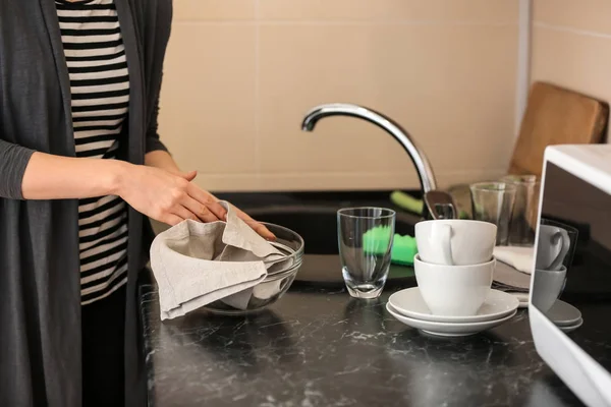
**Question:** For this image, determine the depth of the white kitchen towel near (209, 264).
**Answer:** Looking through the camera, the white kitchen towel near (209, 264) is about 5.6ft away.

**Question:** Distance, the glass tumbler near (365, 248) to the white saucer near (447, 326)?
**Answer:** The actual distance between the glass tumbler near (365, 248) and the white saucer near (447, 326) is close to 0.6ft.

**Question:** Let me know the depth of the glass tumbler near (365, 248).
**Answer:** The glass tumbler near (365, 248) lies at roughly 5.8ft from the camera.

**Question:** How far does the clear glass bowl near (273, 277) lie from the point of view of this shot?
**Answer:** Measured from the camera, the clear glass bowl near (273, 277) is 5.7ft away.

**Question:** I want to know how far the surface at (81, 2) is from the clear glass bowl near (273, 277).
**Answer:** The distance from the surface at (81, 2) to the clear glass bowl near (273, 277) is 1.7ft.

**Question:** Roughly how much farther back than the white plate near (422, 311) is the surface at (124, 349)?
**Answer:** Behind the white plate near (422, 311), at a greater camera distance, sits the surface at (124, 349), by 1.3ft.

**Question:** Depth-wise, the surface at (573, 330) or the surface at (81, 2): which comes first?
**Answer:** Between the surface at (573, 330) and the surface at (81, 2), the lens is nearest to the surface at (573, 330).

